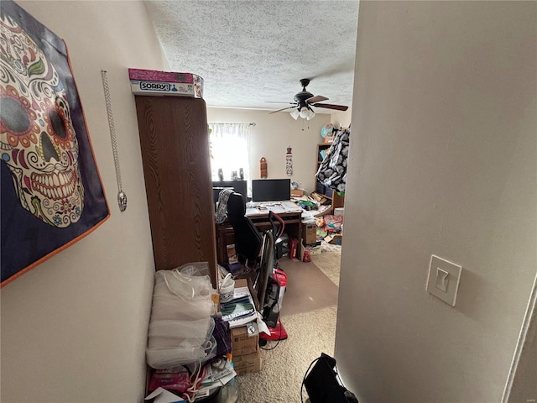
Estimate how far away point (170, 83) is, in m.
1.03
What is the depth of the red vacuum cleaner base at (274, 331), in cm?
177.7
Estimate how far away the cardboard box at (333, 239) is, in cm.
358.8
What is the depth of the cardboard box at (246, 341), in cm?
137.5
